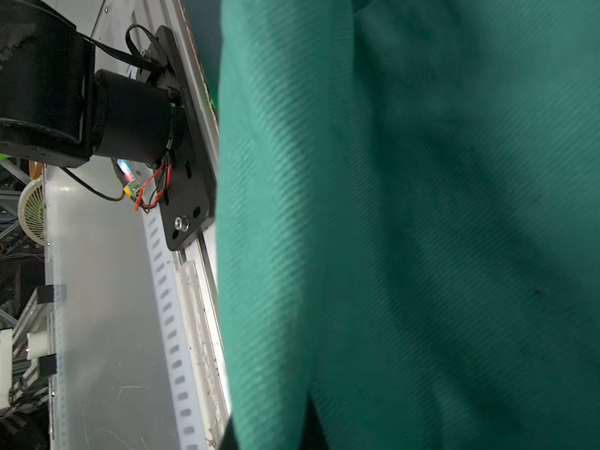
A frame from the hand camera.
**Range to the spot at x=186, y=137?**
23.0 centimetres.

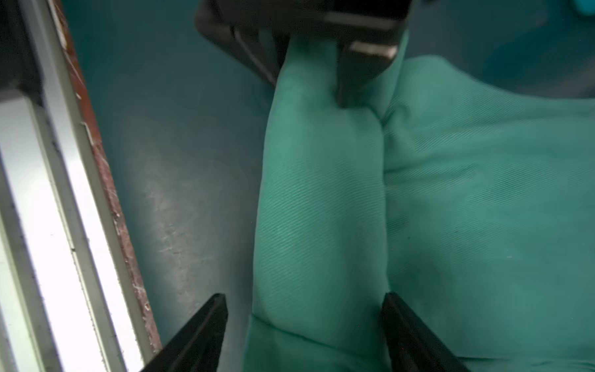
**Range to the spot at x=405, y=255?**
15.5 centimetres.

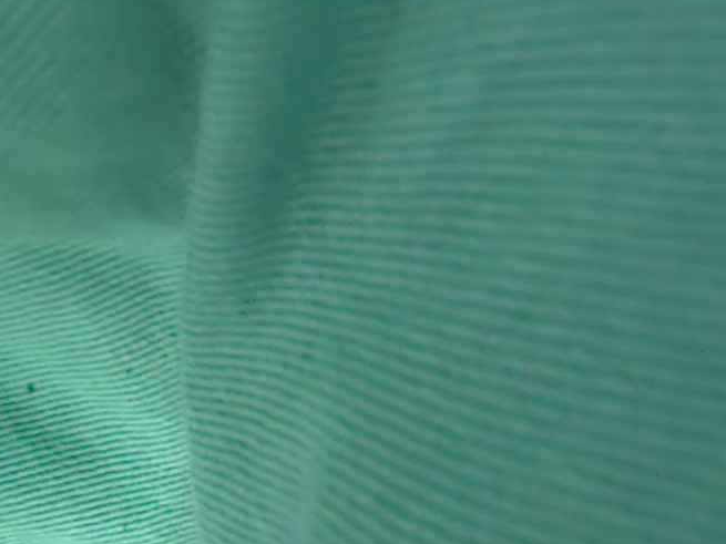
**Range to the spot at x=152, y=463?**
10.8 centimetres.

